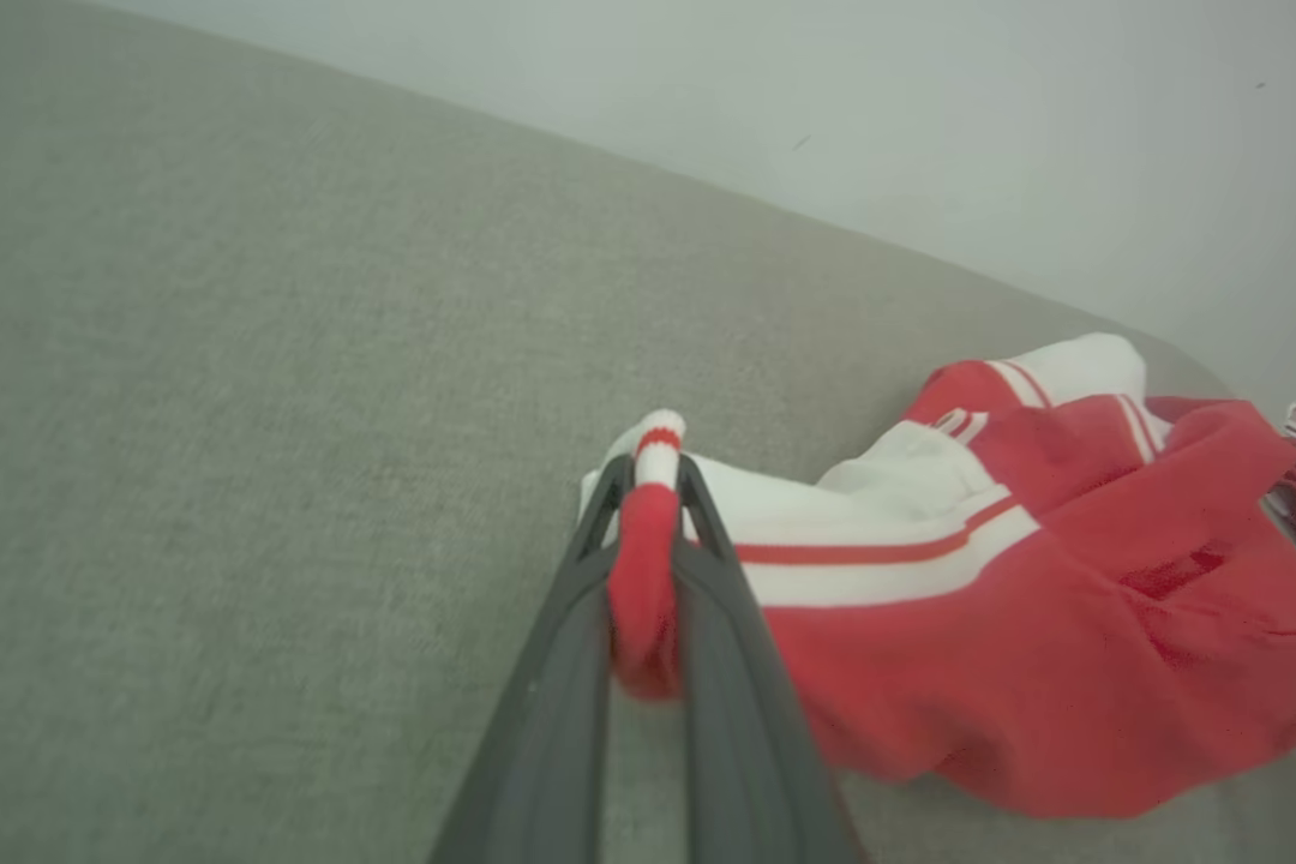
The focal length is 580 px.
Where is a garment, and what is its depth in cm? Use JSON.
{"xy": [1061, 631], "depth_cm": 16.8}
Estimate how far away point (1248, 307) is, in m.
0.691
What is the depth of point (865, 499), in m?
0.175
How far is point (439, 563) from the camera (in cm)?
16.4
